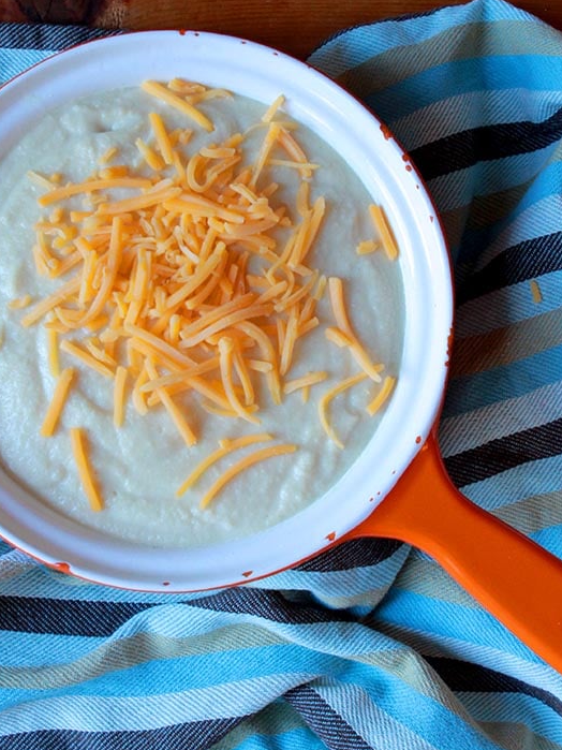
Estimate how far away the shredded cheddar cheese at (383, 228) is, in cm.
34.0
